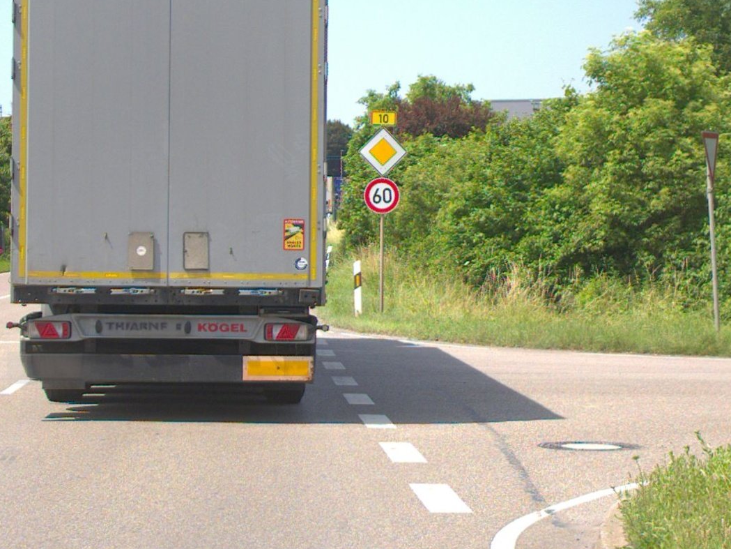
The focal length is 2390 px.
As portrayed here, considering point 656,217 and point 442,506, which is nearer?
point 442,506

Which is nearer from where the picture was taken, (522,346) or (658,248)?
(522,346)

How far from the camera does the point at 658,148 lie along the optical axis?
1699 inches

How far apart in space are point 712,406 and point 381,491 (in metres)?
8.08

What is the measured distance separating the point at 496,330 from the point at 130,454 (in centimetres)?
1857

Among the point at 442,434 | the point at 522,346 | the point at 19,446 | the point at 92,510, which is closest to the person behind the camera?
the point at 92,510

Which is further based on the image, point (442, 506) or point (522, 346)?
point (522, 346)

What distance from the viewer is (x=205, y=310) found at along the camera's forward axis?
22.2m

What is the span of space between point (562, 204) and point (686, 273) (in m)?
3.78

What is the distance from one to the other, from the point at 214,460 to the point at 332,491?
6.70 feet

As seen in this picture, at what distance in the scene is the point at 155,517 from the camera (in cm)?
1297

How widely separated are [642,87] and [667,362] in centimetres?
1436

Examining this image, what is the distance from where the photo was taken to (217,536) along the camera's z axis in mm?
12173

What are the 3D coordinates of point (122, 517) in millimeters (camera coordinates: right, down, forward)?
(-1316, 1311, 12937)

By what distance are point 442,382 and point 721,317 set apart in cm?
1252

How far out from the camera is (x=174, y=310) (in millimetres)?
22216

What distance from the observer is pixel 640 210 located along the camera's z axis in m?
42.2

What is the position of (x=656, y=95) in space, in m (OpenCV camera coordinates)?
(5.26, -3.22, 43.43)

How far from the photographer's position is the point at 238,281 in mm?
18719

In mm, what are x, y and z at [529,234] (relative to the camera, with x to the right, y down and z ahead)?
(3249, -782, 47549)

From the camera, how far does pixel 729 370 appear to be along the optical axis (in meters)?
28.3

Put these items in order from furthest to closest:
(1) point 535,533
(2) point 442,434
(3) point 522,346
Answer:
(3) point 522,346
(2) point 442,434
(1) point 535,533

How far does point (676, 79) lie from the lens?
4332 cm
